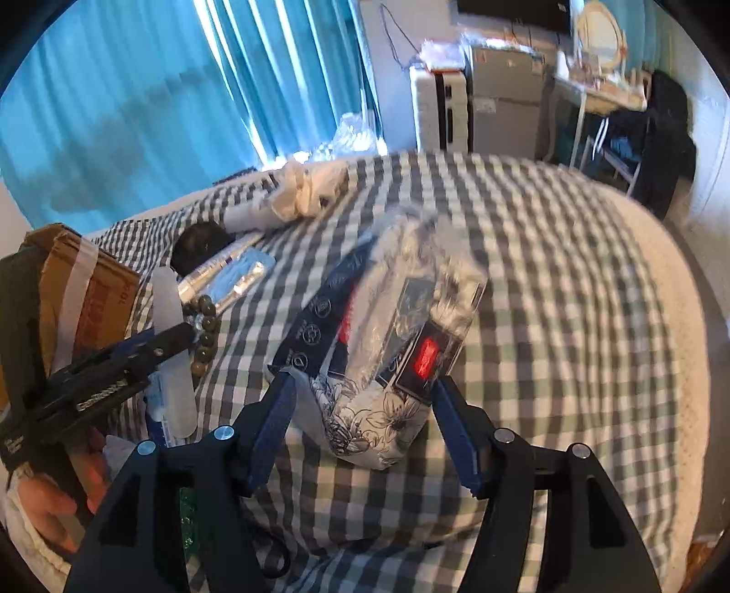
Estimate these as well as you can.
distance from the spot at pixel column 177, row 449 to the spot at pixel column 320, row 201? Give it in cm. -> 21.8cm
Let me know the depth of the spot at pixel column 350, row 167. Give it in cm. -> 27.4cm
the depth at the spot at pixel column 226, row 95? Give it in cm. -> 124.4cm
